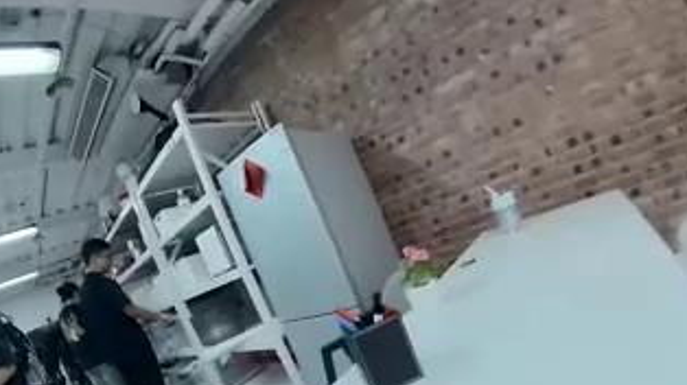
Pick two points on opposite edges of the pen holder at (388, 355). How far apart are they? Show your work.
Actual size ≈ 8.4 cm
Edges: (362, 368), (409, 345)
Apparent size = √((409 - 362)² + (368 - 345)²) = 52 px
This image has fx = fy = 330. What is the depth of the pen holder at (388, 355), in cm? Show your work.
Distance = focal length × actual size / apparent size = 330 × 8.4 / 52 = 53.3 cm
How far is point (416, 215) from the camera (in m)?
1.745
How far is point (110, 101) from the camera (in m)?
2.270
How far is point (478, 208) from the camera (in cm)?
153.8
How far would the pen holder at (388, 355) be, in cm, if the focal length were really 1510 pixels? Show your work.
Distance = focal length × actual size / apparent size = 1510 × 8.4 / 52 = 243.9 cm
